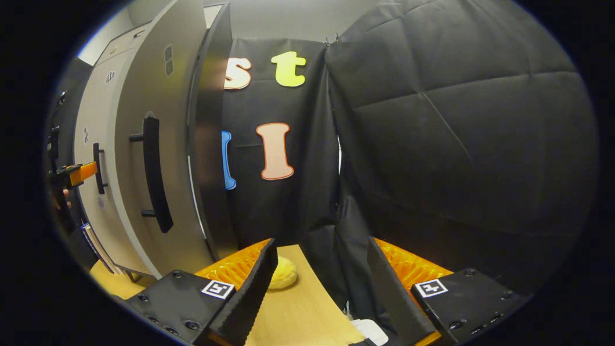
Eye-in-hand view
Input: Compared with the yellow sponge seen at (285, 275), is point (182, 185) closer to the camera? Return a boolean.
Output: True
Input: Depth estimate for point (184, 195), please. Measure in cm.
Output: 32.2 cm.
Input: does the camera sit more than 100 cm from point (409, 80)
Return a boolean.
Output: False
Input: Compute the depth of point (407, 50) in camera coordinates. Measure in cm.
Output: 41.7 cm.
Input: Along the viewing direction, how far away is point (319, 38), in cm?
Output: 98.8 cm.
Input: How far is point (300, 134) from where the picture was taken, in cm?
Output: 101.7 cm.
